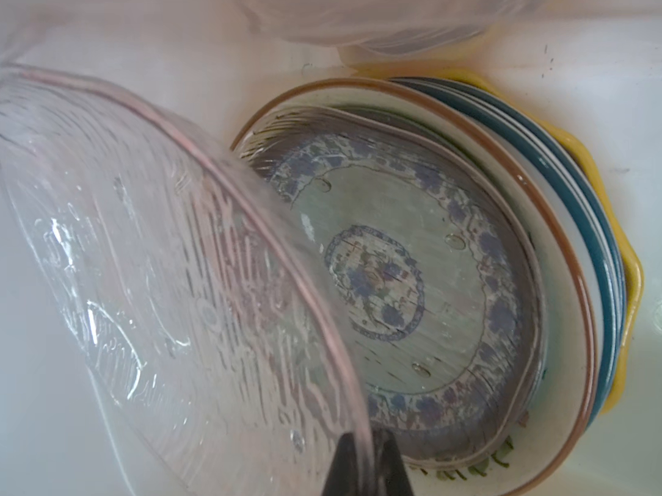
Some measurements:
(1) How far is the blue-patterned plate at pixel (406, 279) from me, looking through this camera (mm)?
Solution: 177 mm
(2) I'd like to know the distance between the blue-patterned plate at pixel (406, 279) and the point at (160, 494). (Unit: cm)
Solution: 16.2 cm
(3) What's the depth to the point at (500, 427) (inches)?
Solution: 6.6 in
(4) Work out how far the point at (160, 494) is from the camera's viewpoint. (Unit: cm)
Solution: 22.1 cm
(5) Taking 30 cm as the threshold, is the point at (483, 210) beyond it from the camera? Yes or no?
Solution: no
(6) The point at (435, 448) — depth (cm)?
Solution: 19.0 cm
